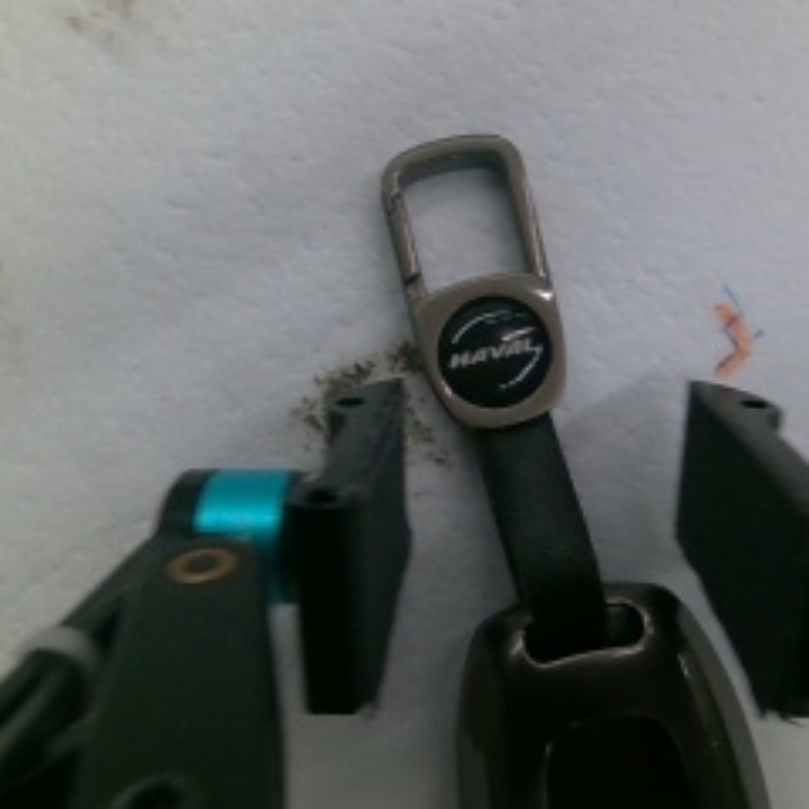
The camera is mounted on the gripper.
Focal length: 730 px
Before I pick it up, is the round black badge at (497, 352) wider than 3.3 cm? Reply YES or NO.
NO
